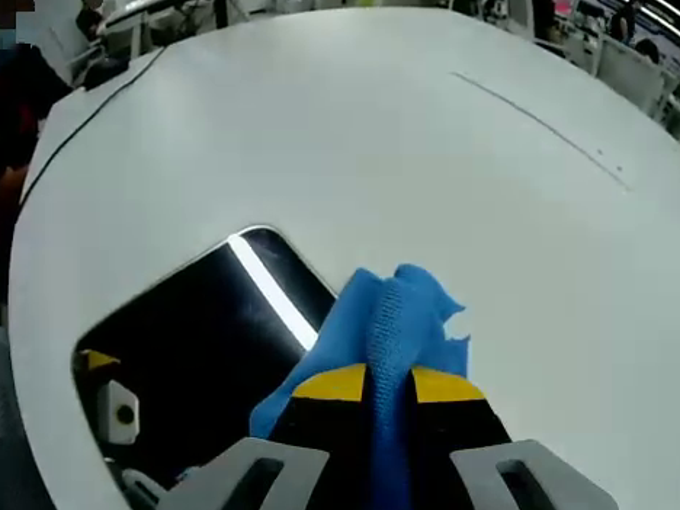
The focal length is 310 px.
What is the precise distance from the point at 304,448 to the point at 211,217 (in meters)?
0.163

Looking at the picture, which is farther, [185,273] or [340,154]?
[340,154]

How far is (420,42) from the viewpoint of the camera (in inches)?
17.32

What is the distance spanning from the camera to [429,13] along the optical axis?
673 mm

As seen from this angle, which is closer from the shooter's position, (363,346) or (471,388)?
(471,388)

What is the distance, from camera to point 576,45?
4.441ft

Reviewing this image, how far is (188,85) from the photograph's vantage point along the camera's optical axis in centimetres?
31.3

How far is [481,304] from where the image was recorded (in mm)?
157

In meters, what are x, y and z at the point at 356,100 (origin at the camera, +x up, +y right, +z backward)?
(0.154, 0.014, -0.280)

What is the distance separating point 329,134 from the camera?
0.243 m

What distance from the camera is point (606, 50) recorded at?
969mm

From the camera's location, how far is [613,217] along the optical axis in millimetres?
204

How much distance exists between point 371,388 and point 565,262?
16.9 centimetres

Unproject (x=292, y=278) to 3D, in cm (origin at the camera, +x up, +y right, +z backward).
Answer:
(-1.2, -2.5, -16.0)

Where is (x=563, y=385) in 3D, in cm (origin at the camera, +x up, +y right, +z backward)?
(-7.6, 12.0, -12.6)

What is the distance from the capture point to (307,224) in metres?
0.186

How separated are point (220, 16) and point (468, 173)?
2.903ft

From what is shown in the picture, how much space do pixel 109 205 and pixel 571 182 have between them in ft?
1.344

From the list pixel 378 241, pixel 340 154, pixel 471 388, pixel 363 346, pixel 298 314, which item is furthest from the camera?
pixel 340 154

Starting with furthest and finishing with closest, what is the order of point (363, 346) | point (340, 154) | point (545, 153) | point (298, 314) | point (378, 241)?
point (545, 153)
point (340, 154)
point (378, 241)
point (298, 314)
point (363, 346)

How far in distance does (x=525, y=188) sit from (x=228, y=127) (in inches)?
10.41

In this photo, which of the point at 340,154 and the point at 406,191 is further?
the point at 340,154

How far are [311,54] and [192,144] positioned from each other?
0.244 m
